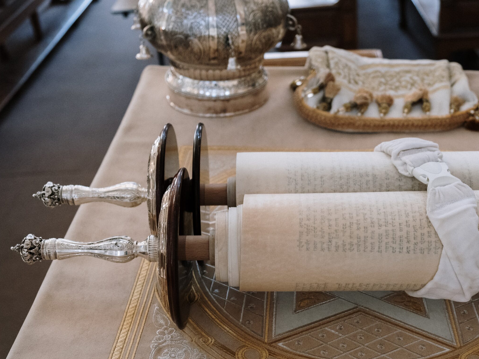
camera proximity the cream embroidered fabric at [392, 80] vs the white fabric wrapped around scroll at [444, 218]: white fabric wrapped around scroll
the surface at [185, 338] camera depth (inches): 47.4
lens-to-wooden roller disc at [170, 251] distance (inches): 42.2
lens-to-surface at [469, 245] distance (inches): 44.2
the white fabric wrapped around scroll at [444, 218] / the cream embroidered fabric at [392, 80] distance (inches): 28.8
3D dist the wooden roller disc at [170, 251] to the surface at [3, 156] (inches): 41.9
